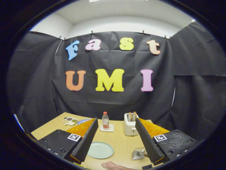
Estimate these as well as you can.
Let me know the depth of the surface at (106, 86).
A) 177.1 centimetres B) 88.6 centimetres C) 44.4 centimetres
B

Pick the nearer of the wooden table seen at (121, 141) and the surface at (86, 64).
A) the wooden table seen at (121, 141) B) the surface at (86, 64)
A

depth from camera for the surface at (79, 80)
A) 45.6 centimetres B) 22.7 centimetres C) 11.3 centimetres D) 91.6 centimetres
D

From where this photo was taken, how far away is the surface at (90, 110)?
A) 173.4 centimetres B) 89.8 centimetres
B

